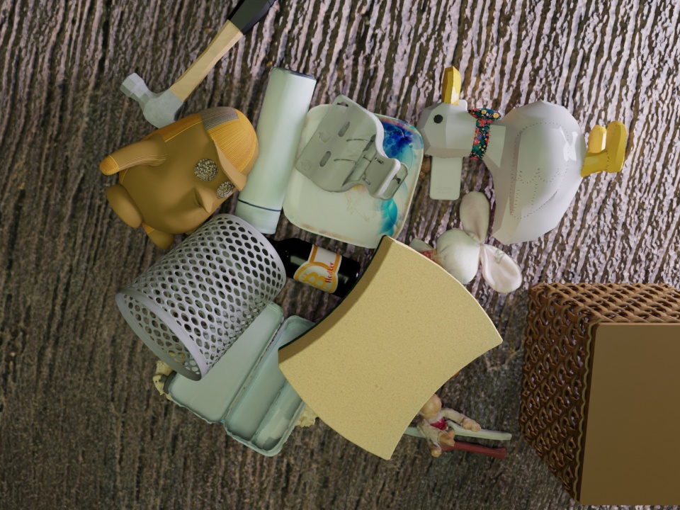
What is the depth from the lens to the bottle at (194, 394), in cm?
94.8
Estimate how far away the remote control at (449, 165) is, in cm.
95.9
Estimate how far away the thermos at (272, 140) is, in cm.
92.8
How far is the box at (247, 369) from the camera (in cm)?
94.3
